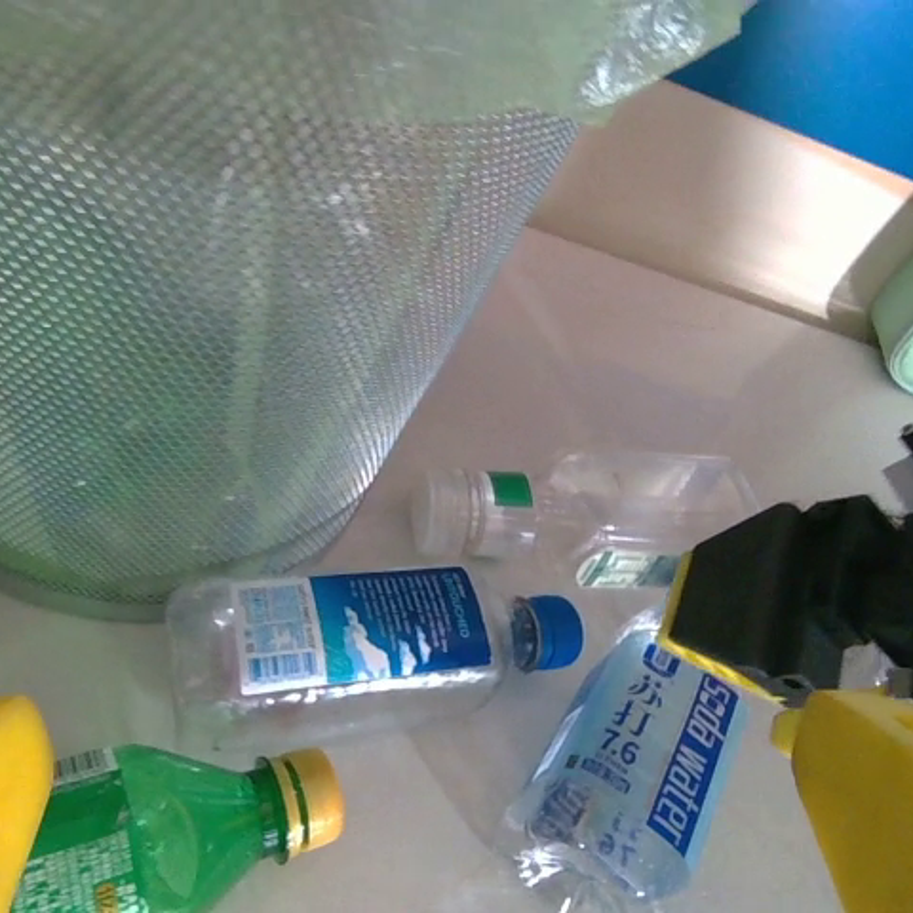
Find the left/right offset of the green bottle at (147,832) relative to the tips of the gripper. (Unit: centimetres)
7.1 left
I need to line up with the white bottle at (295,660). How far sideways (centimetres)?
3.9 left
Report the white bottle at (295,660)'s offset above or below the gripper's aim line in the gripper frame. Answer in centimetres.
9.5 down
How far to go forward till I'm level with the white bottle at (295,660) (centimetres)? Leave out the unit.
12.2
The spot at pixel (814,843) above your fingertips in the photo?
no
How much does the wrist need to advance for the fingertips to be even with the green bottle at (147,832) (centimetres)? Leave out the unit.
6.3
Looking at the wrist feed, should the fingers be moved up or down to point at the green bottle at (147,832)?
down
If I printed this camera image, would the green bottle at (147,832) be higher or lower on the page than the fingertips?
lower
